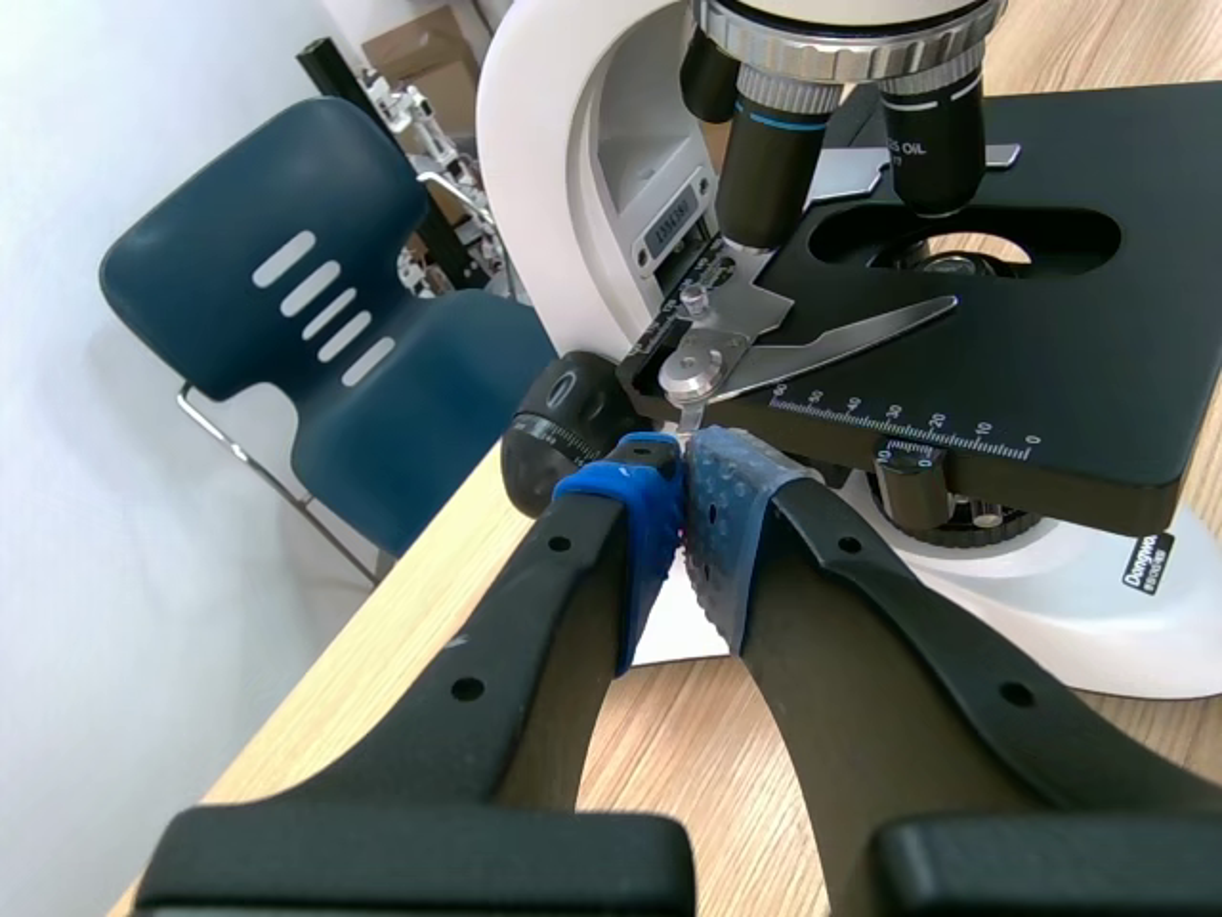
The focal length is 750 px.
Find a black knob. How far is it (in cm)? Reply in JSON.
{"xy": [909, 469], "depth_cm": 16.2}
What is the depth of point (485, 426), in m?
1.118
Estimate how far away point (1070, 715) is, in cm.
6.7
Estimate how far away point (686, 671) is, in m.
0.350
